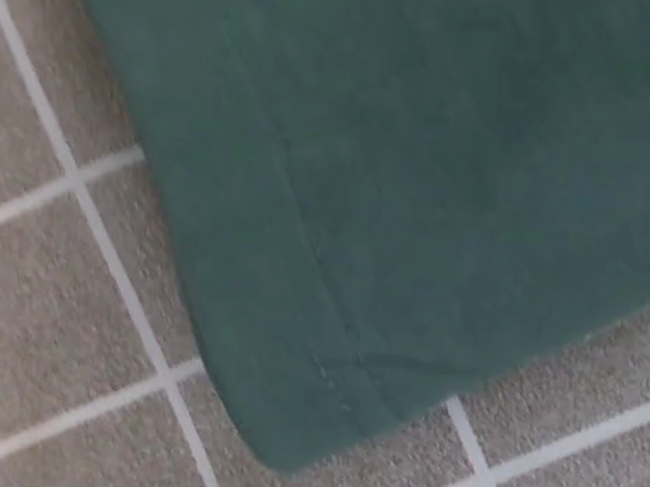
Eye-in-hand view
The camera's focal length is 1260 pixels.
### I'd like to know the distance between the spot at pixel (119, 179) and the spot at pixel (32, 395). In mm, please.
About 43 millimetres

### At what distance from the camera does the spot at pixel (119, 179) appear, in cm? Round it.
About 24 centimetres

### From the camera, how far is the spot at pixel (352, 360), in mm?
About 228 millimetres

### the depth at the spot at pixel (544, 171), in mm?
About 223 millimetres

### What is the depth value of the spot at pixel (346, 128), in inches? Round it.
About 9 inches

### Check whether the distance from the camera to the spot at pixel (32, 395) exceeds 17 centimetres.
Yes

